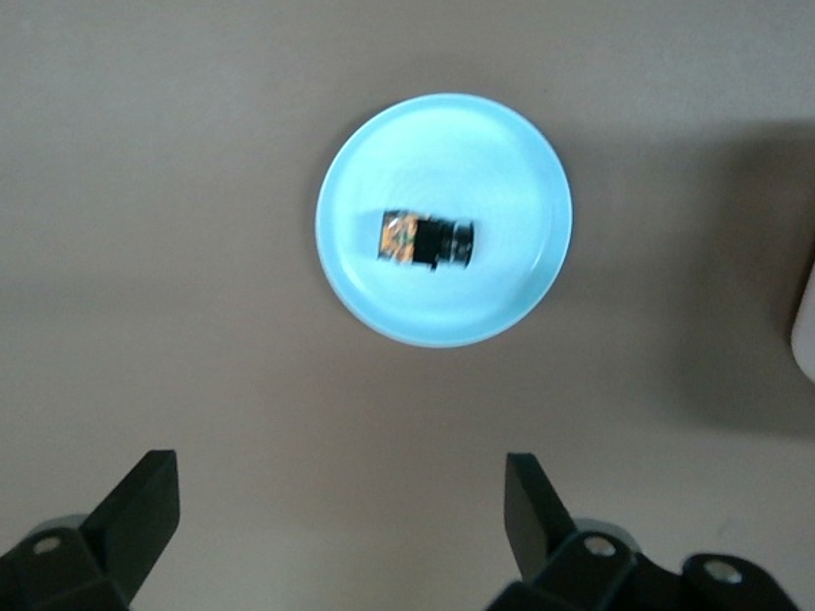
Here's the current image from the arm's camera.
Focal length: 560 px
### In the image from the wrist camera, what shift lines the gripper up on the blue plate at (x=502, y=165)?
1. 4.0 inches to the right and 4.7 inches down
2. 4.0 inches to the right and 4.7 inches up
3. 4.0 inches to the left and 4.7 inches up
4. 4.0 inches to the left and 4.7 inches down
2

### Say the depth of the blue plate at (x=502, y=165).
1. 15.9 inches
2. 22.3 inches
1

### Which way to the orange switch at (x=424, y=238) from the tool tip, left or right?
1. left
2. right
2

### Determine if the end effector, advanced 20 inches along its pointing direction, would still be short of the orange switch at (x=424, y=238).
1. No
2. Yes
1

### Camera frame question: should the TCP go up or down to point at the orange switch at (x=424, y=238)?
1. up
2. down
1

